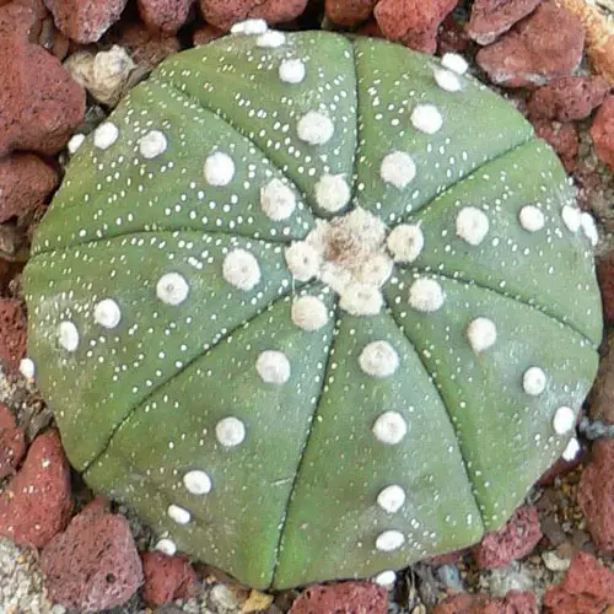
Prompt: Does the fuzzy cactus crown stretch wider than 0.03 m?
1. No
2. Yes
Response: 2.

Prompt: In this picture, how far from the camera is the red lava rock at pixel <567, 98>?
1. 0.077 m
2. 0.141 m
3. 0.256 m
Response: 3.

